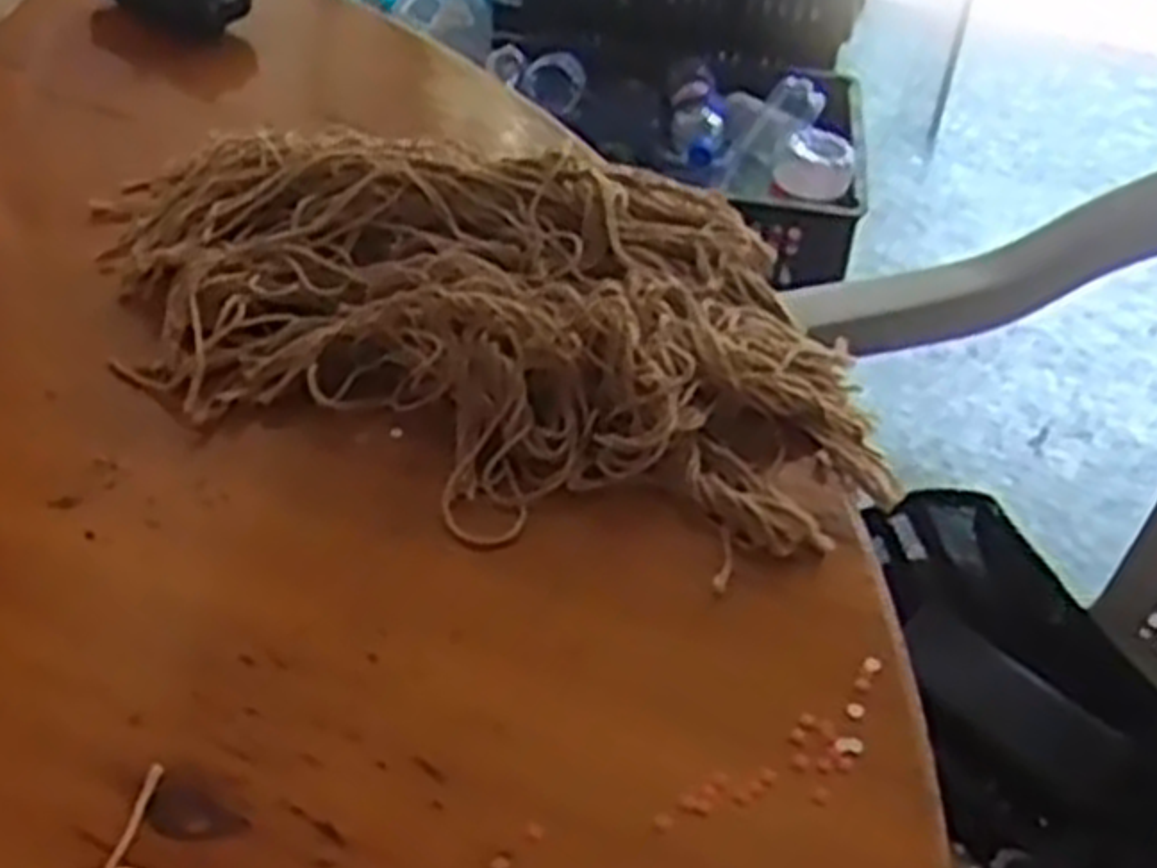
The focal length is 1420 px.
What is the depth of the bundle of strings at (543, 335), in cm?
59.6
